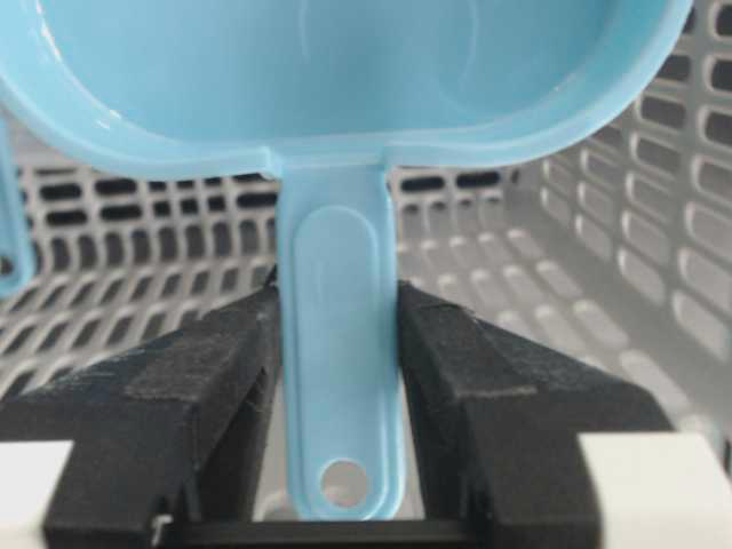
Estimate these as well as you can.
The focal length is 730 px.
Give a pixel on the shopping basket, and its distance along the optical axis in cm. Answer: x=641, y=276, 27.9 cm
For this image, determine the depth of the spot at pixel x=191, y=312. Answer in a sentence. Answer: The z-distance from the camera to the spot at pixel x=191, y=312 is 33.8 cm.
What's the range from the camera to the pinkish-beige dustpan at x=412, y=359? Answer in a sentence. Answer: I can't find the pinkish-beige dustpan in this picture.
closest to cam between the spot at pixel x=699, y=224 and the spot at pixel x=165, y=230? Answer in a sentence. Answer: Looking at the spot at pixel x=699, y=224 and the spot at pixel x=165, y=230, what sits nearer the lens is the spot at pixel x=699, y=224.
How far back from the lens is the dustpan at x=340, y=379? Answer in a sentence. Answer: The camera is separated from the dustpan at x=340, y=379 by 14.9 cm.
